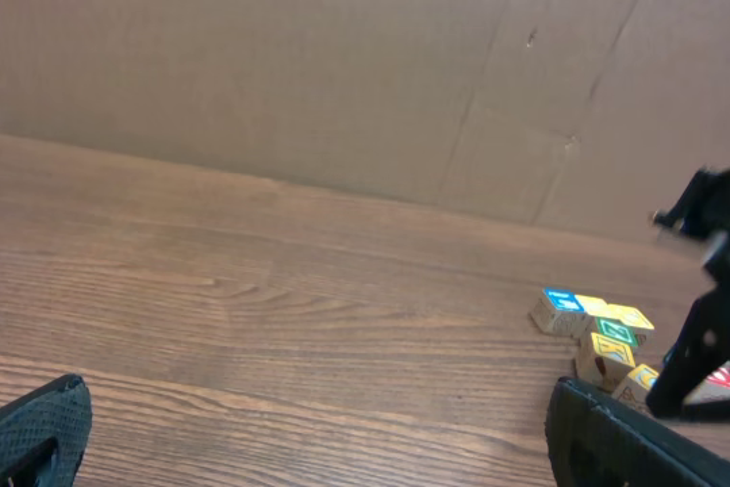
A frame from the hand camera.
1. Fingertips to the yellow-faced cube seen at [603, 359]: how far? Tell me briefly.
The fingertips are 34 centimeters from the yellow-faced cube seen at [603, 359].
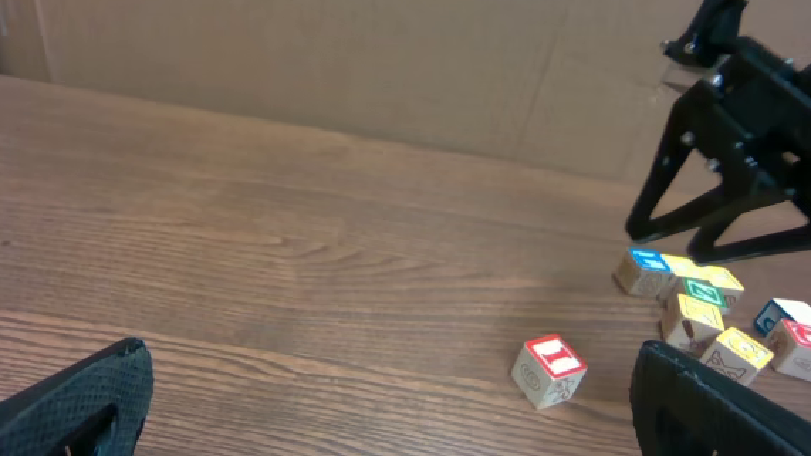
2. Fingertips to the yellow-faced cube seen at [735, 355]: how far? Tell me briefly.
The fingertips are 34 centimeters from the yellow-faced cube seen at [735, 355].
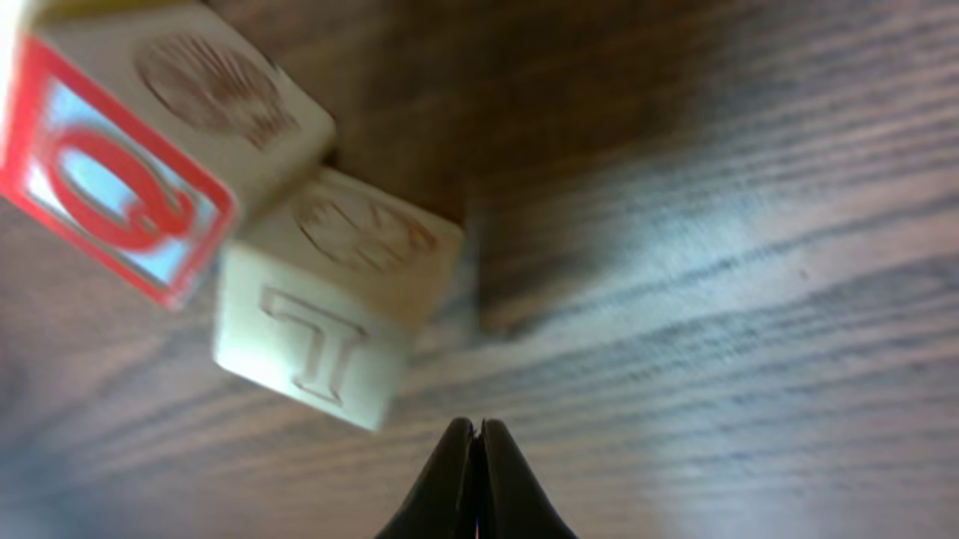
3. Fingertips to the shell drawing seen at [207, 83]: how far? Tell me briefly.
The fingertips are 8 centimeters from the shell drawing seen at [207, 83].
